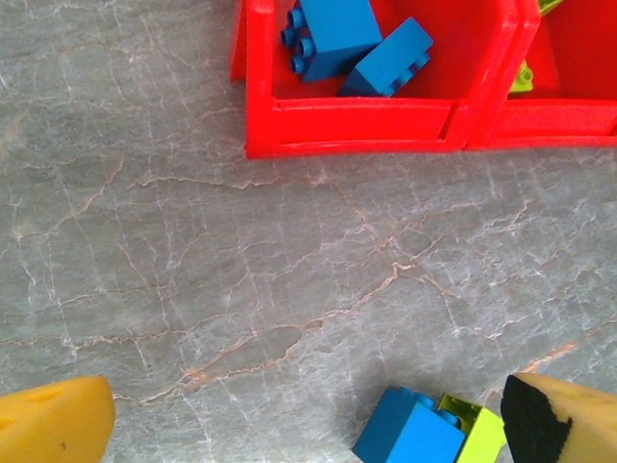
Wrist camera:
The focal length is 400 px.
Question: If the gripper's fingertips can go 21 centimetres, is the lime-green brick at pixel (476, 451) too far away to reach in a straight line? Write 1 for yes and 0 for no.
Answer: 0

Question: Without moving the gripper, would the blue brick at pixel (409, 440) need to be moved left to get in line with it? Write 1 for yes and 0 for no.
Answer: 1

